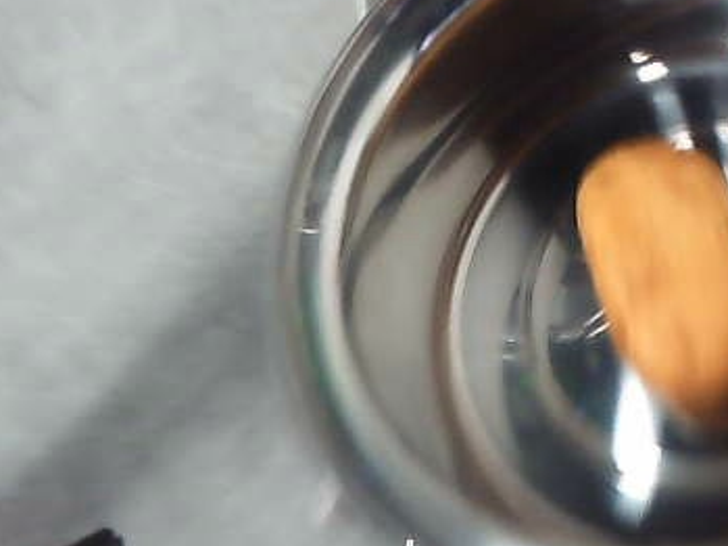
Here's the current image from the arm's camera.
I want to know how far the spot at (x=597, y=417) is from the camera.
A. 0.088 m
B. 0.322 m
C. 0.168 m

B

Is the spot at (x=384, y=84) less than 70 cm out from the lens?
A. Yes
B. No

A

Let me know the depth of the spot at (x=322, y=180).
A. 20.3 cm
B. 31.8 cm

B

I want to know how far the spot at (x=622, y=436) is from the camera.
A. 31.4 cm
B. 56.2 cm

A

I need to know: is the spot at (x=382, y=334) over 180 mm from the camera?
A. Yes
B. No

A

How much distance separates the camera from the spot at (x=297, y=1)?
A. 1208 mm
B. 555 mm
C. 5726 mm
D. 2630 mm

B

